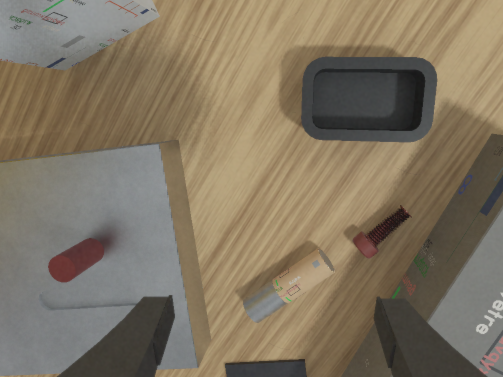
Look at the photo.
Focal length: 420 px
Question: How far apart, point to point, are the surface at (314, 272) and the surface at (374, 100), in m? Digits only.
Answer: 0.12

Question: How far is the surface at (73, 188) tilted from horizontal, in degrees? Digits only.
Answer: 0

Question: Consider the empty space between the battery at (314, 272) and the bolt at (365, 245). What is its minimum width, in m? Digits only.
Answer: 0.02

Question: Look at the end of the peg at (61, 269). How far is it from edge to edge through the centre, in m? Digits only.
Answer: 0.02

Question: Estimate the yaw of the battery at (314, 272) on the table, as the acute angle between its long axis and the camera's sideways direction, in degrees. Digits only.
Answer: 38

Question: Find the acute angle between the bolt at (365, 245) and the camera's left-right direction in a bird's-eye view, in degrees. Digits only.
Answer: 45

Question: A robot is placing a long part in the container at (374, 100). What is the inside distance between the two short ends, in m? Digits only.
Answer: 0.07

